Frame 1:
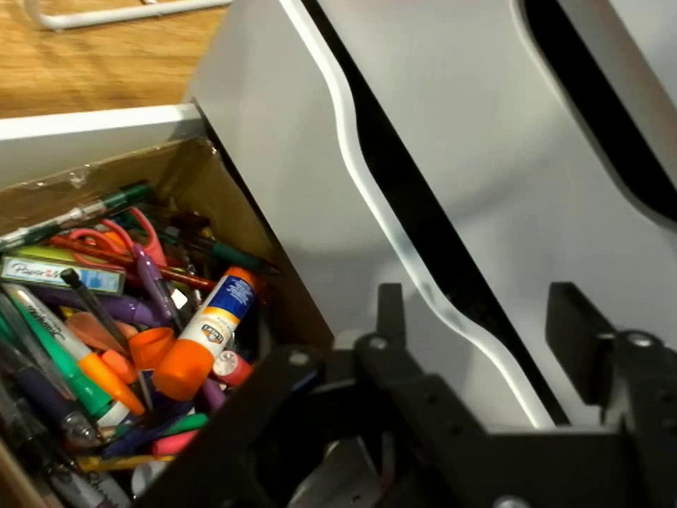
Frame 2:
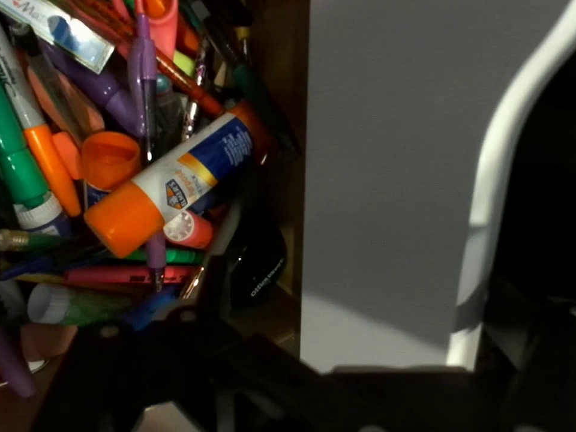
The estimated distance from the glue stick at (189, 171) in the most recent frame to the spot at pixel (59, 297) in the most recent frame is 0.092 metres.
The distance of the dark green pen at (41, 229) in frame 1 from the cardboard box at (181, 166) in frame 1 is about 0.102 metres.
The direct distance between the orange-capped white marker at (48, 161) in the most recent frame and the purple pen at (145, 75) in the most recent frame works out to 0.068 metres.
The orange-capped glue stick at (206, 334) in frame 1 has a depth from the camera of 0.326 metres.
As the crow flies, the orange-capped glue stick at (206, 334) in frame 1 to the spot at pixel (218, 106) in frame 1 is 0.144 metres.
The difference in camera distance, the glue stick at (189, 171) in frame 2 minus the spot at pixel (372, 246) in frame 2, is 0.034 metres.
